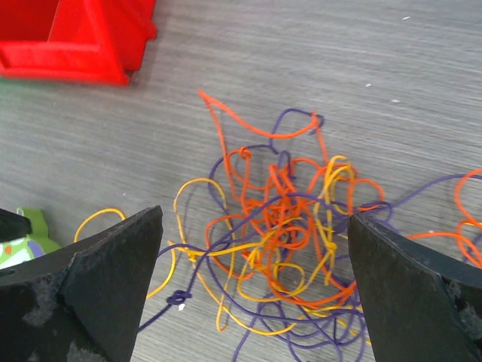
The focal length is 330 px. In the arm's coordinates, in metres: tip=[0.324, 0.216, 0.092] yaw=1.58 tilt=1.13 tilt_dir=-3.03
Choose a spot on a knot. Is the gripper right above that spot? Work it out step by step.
Knot: pixel (181, 296)
Where the gripper would land: (278, 232)
Gap right in the image ≈ -0.070 m
Gap up in the image ≈ -0.043 m
Image right, in the arm's axes = (cos(yaw), sin(yaw)) = (cos(1.58), sin(1.58)) = (-0.009, 1.000)
Image up, in the arm's axes = (-sin(yaw), cos(yaw)) = (-1.000, -0.009)
Move = gap right · image right + gap up · image up = -0.070 · (-0.009, 1.000) + (-0.043) · (-1.000, -0.009) = (0.044, -0.070) m
New position = tip + move = (0.324, 0.216) + (0.044, -0.070) = (0.368, 0.146) m
Length of the move = √(0.044² + (-0.070)²) = 0.083 m
Lined up (within 0.02 m)? 0.083 ≥ 0.02, so no
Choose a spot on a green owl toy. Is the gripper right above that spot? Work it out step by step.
Green owl toy: pixel (3, 256)
Where the gripper would land: (278, 232)
Gap right in the image ≈ -0.208 m
Gap up in the image ≈ -0.016 m
Image right, in the arm's axes = (cos(yaw), sin(yaw)) = (cos(1.58), sin(1.58)) = (-0.009, 1.000)
Image up, in the arm's axes = (-sin(yaw), cos(yaw)) = (-1.000, -0.009)
Move = gap right · image right + gap up · image up = -0.208 · (-0.009, 1.000) + (-0.016) · (-1.000, -0.009) = (0.018, -0.208) m
New position = tip + move = (0.324, 0.216) + (0.018, -0.208) = (0.342, 0.008) m
Length of the move = √(0.018² + (-0.208)²) = 0.209 m
Lined up (within 0.02 m)? 0.209 ≥ 0.02, so no
